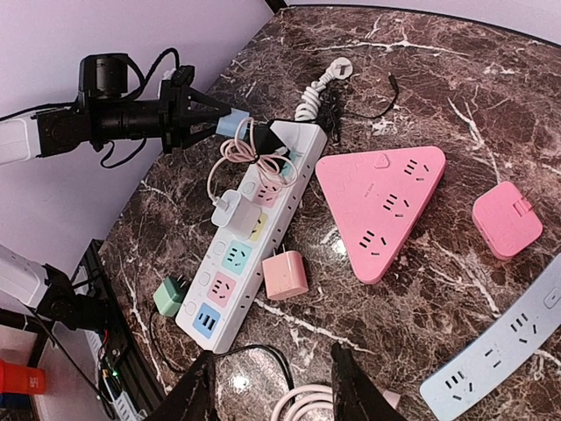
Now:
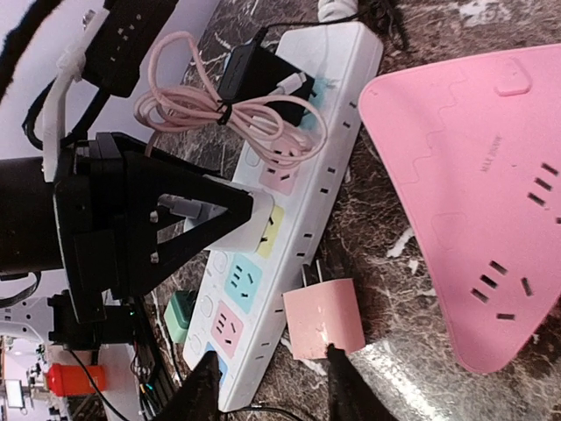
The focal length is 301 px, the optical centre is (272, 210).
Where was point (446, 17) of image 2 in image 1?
[365, 129]
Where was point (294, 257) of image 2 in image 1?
[271, 241]
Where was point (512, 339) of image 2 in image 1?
[379, 264]
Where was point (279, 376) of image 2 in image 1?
[249, 324]
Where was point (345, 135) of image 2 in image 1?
[303, 181]
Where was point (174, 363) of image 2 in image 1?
[149, 341]
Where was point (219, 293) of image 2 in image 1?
[217, 267]
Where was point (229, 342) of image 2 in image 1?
[223, 297]
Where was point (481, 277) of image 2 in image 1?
[363, 237]
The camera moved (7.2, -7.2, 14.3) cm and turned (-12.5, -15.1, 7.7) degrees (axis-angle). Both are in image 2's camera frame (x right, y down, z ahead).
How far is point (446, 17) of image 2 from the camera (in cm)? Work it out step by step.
Match in image 1: (365, 129)
Lens distortion: too large to triangulate
Depth by eye ≈ 13.9 cm
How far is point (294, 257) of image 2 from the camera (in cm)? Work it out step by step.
Match in image 1: (271, 241)
Lens distortion: small
Corrected for the turn = (271, 241) rotated by (12.5, 15.1, -7.7) degrees = (352, 169)
Parallax in y = 169 - 257 = -88 px
Pixels from centre = 169 - 210 = -41 px
Depth = (focal length · move down - pixels from centre · move ahead) / parallax = (301 · (-7.2) - (-41) · 14.3) / (-88) = (-2167.2 - (-586.3)) / (-88) = -1580.9 / (-88) = 18.0 cm
